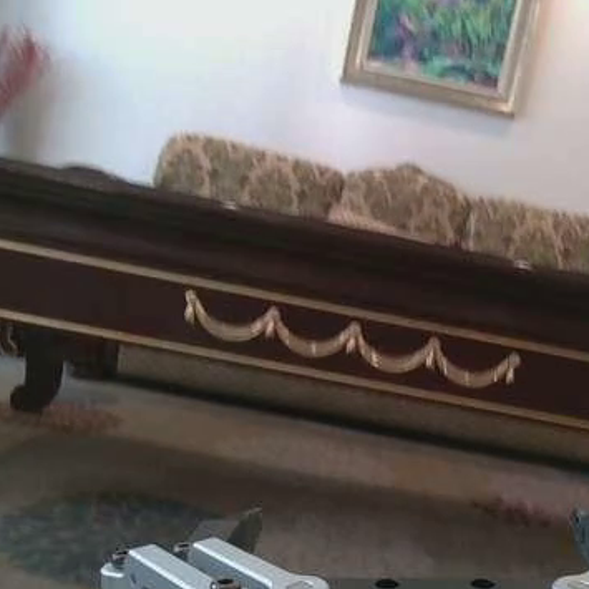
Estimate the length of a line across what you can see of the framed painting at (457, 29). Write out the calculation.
Real span ≈ 79.9 cm
Edges: (356, 8), (530, 44)
Span in the image = √((530 - 356)² + (44 - 8)²) = 178 px
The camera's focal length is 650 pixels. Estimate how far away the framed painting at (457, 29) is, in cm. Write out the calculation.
Depth = focal length · real span / span in the image = 650 · 79.9 / 178 = 291.8 cm
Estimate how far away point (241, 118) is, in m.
2.94
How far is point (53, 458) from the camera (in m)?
1.29
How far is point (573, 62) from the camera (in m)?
2.94
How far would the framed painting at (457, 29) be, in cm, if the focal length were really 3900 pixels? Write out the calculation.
Depth = focal length · real span / span in the image = 3900 · 79.9 / 178 = 1750.6 cm
